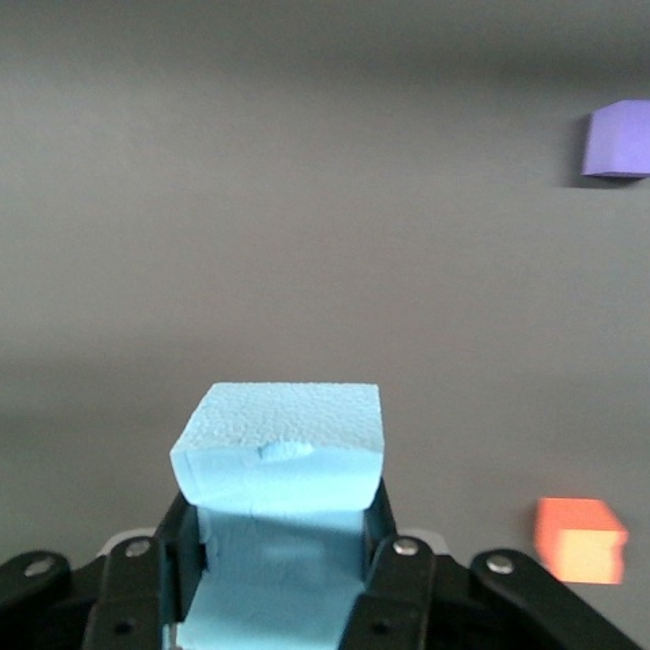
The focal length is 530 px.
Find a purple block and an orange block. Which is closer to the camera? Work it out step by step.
Purple block: pixel (639, 138), depth ≈ 45.0 cm
Orange block: pixel (580, 534), depth ≈ 53.5 cm
Depths: 45.0 < 53.5
Answer: purple block
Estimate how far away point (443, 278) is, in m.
0.550
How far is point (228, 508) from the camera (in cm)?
13.8
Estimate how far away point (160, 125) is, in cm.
54.5
